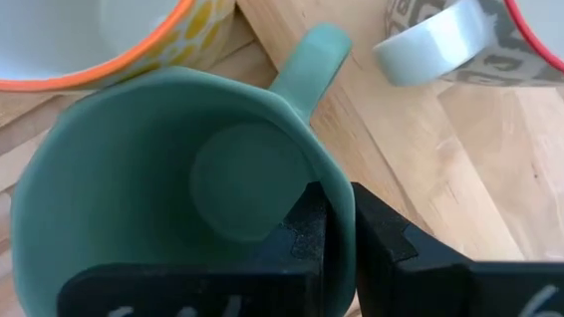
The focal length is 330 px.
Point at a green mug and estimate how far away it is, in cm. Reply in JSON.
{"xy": [177, 160], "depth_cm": 13.4}
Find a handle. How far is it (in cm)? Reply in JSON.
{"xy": [304, 79], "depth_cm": 9.6}
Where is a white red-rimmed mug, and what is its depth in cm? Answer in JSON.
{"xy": [501, 22], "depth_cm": 9.0}
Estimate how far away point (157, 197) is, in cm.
12.7
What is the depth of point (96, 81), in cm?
7.1
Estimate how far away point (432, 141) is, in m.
0.200
